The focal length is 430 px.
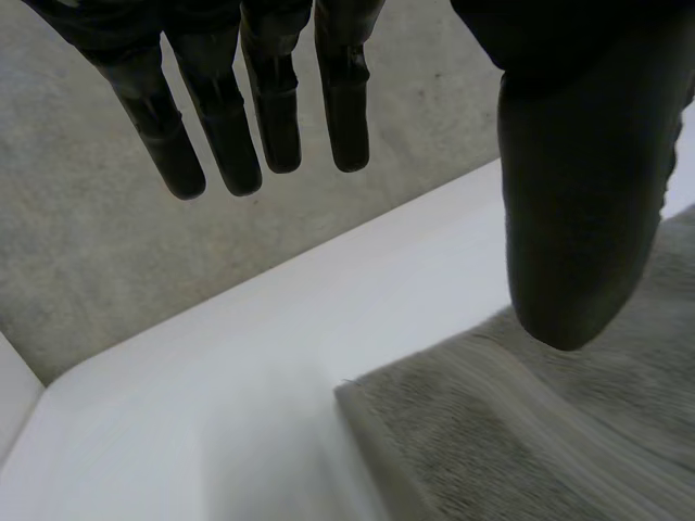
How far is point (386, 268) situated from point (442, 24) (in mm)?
421

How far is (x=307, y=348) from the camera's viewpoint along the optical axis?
409 mm

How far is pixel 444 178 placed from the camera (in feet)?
2.366

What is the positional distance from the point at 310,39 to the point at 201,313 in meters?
0.407

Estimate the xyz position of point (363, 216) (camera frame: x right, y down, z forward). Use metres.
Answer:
(0.023, -0.076, 0.683)

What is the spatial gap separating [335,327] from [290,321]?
0.220 feet

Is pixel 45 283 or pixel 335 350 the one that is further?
pixel 45 283

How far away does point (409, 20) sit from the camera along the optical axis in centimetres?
63.7

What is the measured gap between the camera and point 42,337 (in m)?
0.553

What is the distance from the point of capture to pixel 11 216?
51.0 cm

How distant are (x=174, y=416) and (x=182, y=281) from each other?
0.259m

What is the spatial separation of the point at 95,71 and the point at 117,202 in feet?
0.519

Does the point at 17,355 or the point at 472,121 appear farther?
the point at 472,121

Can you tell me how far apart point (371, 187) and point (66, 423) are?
499 millimetres

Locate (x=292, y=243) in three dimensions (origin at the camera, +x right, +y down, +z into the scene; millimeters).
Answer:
(-85, -31, 650)

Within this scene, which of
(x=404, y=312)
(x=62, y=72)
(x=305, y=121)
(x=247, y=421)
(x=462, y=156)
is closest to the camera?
(x=247, y=421)

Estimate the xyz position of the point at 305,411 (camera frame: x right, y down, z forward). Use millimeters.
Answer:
(-33, 115, 331)

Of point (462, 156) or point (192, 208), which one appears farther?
point (462, 156)

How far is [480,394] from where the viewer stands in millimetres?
287

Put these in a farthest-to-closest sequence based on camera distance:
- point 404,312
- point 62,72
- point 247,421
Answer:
1. point 62,72
2. point 404,312
3. point 247,421

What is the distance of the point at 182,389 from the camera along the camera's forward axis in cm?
41.9

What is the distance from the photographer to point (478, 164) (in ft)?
2.426

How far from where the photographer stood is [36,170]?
0.509m
